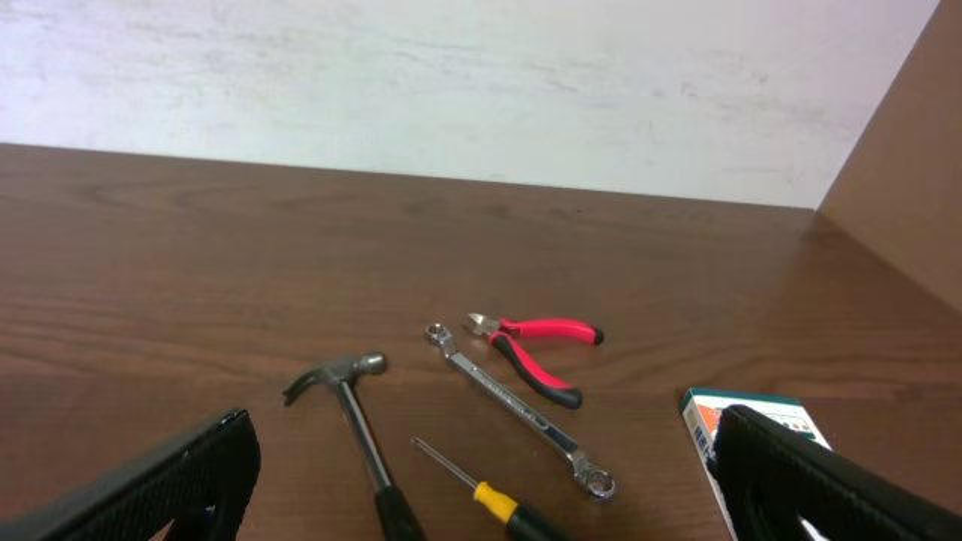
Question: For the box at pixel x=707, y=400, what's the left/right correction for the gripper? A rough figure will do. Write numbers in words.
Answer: fifteen centimetres right

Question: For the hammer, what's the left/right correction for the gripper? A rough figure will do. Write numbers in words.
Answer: nine centimetres left

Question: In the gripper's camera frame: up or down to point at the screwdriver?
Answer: down

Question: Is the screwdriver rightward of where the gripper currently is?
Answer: yes

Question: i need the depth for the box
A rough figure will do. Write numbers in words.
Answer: thirty-one centimetres

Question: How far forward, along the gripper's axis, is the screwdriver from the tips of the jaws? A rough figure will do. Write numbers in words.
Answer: ten centimetres

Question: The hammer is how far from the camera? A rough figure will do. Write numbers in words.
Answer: thirty-one centimetres

